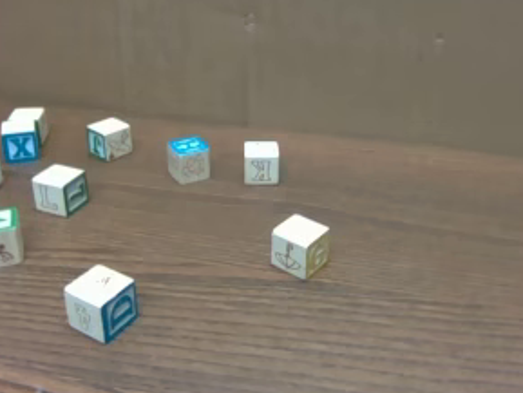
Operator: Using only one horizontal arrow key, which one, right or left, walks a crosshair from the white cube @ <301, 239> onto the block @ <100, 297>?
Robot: Left.
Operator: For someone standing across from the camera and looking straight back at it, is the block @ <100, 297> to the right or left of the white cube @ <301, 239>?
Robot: Right.
